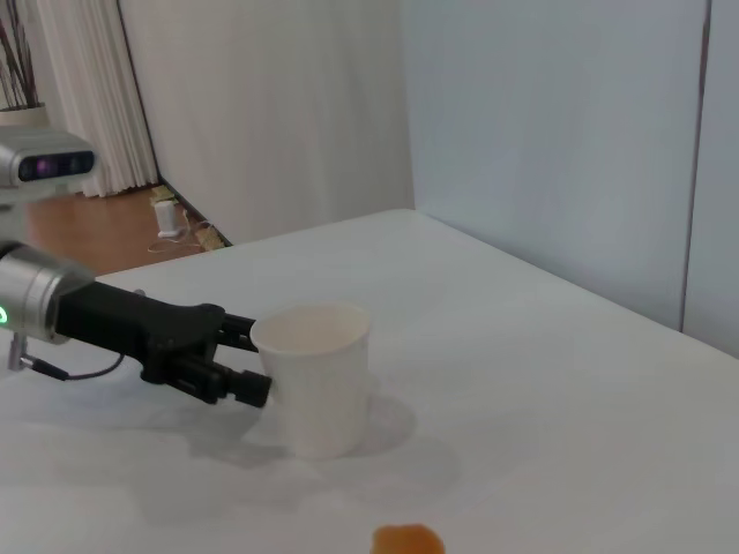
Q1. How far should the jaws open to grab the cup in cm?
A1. about 5.9 cm

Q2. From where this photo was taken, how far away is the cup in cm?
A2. about 45.8 cm

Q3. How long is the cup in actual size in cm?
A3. about 9.7 cm

